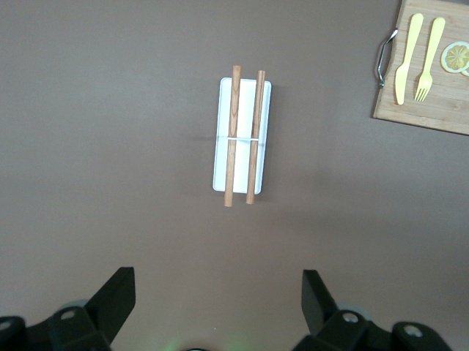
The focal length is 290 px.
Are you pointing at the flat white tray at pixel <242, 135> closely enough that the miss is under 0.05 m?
no
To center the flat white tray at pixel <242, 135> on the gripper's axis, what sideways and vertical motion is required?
0.020 m right and 0.110 m up
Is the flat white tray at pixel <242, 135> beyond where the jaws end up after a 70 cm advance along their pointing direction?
no
